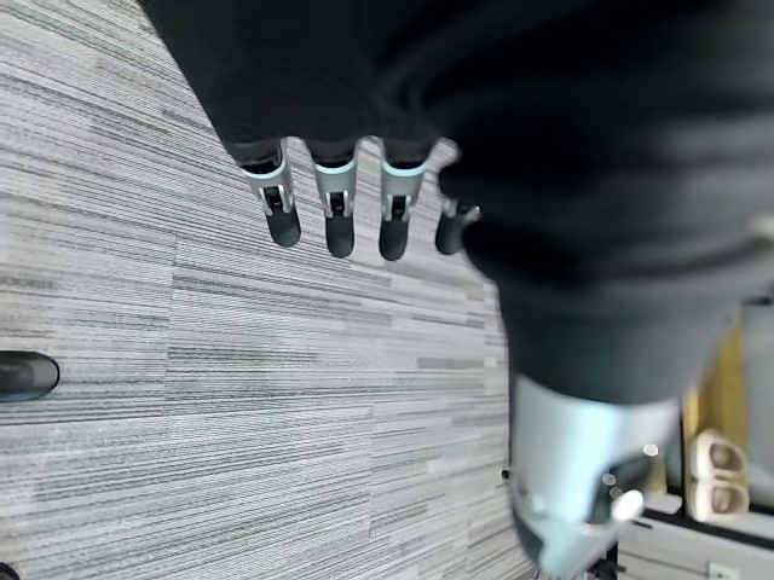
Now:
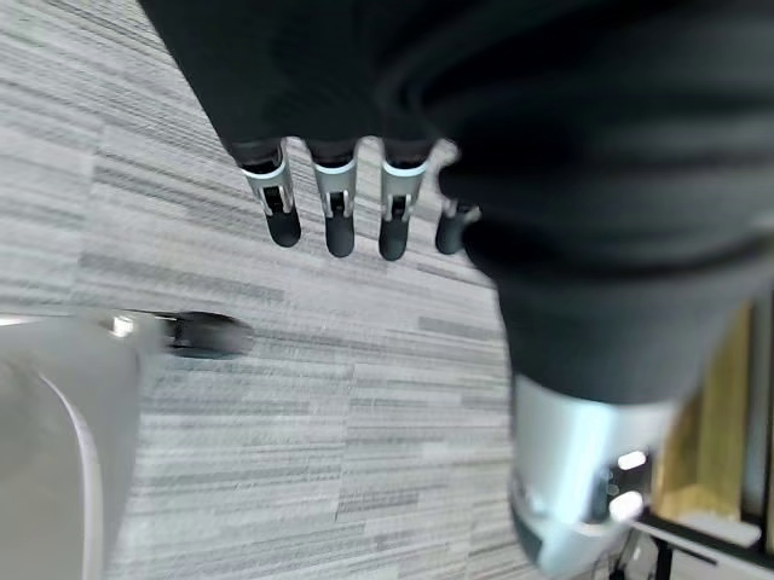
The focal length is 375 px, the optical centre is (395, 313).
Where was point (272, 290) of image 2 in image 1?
[308, 354]
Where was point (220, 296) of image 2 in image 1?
[271, 366]
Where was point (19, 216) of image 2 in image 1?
[120, 326]
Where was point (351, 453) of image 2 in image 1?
[376, 479]
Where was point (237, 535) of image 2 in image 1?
[299, 561]
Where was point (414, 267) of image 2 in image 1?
[410, 317]
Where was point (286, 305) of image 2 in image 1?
[319, 364]
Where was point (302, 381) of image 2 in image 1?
[337, 425]
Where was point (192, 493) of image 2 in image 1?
[264, 531]
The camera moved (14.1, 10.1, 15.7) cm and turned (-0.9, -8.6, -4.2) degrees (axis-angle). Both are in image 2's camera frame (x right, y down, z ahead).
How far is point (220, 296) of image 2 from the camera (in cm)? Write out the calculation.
In image 1: (271, 366)
Lens distortion: small
Corrected for the turn = (271, 366) rotated by (0.9, 8.6, 4.2) degrees = (328, 351)
Disparity in x = 328 - 220 = 108 px
Pixels from centre = 328 - 395 = -67 px
Depth = (focal length · move right - pixels from centre · move ahead) / disparity = (375 · 14.1 - (-67) · 15.7) / 108 = (5287.5 - (-1051.9)) / 108 = 6339.4 / 108 = 58.7 cm
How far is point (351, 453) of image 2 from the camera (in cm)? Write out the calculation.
In image 1: (376, 479)
Lens distortion: small
Corrected for the turn = (376, 479) rotated by (0.9, 8.6, 4.2) degrees = (420, 472)
Disparity in x = 420 - 351 = 69 px
Pixels from centre = 420 - 395 = 25 px
Depth = (focal length · move right - pixels from centre · move ahead) / disparity = (375 · 14.1 - 25 · 15.7) / 69 = (5287.5 - 392.5) / 69 = 4895 / 69 = 70.9 cm
